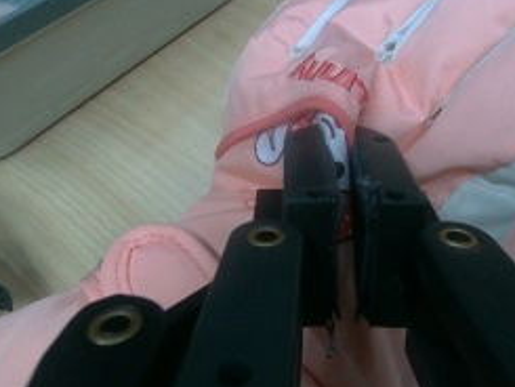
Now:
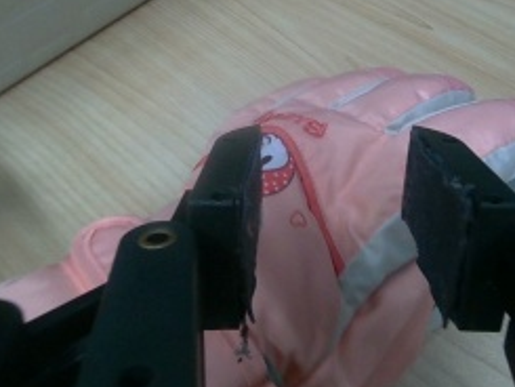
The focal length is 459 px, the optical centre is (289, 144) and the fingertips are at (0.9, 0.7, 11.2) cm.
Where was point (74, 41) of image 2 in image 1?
[95, 90]
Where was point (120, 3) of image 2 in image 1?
[135, 54]
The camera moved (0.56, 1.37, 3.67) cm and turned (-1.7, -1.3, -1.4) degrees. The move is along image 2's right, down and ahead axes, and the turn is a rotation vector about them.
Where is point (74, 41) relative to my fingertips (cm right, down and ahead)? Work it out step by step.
Match in image 1: (95, 90)
Lens distortion: small
Without the rotation = (95, 90) rotated by (1.7, 1.3, 1.4) degrees = (108, 72)
Shift in x = 108 - 74 = 34 px
Pixels from centre = 108 - 289 = -181 px
Depth = (focal length * move right - pixels from centre * move ahead) / shift = (459 * 0.56 - (-181) * 3.67) / 34 = (257.04 - (-664.27)) / 34 = 921.31 / 34 = 27.1 cm
Right of the camera ~ -12.8 cm
Down from the camera ~ -6.2 cm
From the fingertips = (right, down, depth) - fingertips = (-12.8, -6.2, 27.1) - (0.9, 0.7, 11.2) = (-13.7, -6.9, 15.9) cm
Between the fingers? no
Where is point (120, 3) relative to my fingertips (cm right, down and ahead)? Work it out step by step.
Match in image 1: (135, 54)
Lens distortion: small
Without the rotation = (135, 54) rotated by (1.7, 1.3, 1.4) degrees = (148, 37)
Shift in y = 37 - 3 = 34 px
Pixels from centre = 37 - 144 = -107 px
Depth = (focal length * move down - pixels from centre * move ahead) / shift = (459 * 1.37 - (-107) * 3.67) / 34 = (628.83 - (-392.69)) / 34 = 1021.52 / 34 = 30.0 cm
Right of the camera = (x - centre x) * depth / focal length = (120 - 289) * 30.0 / 459 = -11.0 cm
Down from the camera = (y - centre y) * depth / focal length = (3 - 144) * 30.0 / 459 = -9.2 cm
From the fingertips = (right, down, depth) - fingertips = (-11.0, -9.2, 30.0) - (0.9, 0.7, 11.2) = (-11.9, -9.9, 18.8) cm
Between the fingers? no
